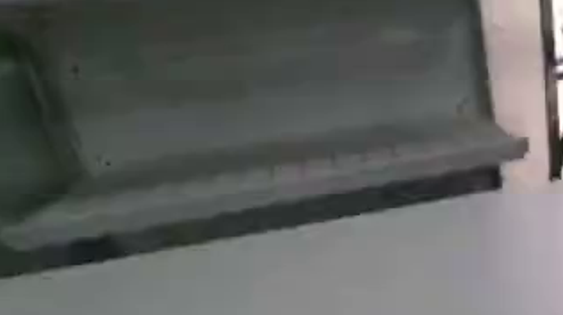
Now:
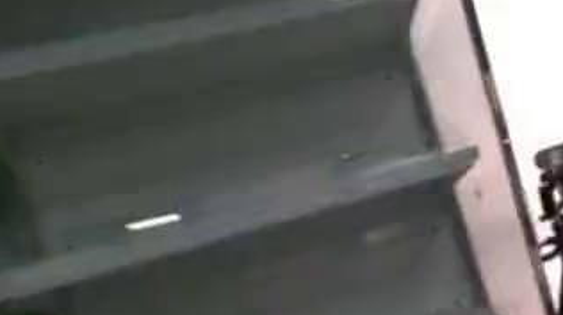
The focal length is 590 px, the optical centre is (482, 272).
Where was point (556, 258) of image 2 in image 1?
out of view
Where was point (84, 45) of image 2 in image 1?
out of view
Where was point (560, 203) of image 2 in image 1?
out of view
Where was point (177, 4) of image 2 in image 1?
out of view
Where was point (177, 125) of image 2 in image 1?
out of view
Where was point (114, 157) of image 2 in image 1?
out of view
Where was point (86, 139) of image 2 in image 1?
out of view
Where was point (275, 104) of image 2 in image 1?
out of view
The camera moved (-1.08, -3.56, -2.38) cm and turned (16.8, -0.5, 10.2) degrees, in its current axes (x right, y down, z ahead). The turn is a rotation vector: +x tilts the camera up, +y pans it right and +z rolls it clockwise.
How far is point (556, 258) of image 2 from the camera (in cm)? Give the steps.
Same point in image 1: out of view, so can't triangulate
Estimated depth ≈ 152.0 cm
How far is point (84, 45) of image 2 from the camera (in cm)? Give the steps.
Same point in image 1: out of view, so can't triangulate
Estimated depth ≈ 97.1 cm
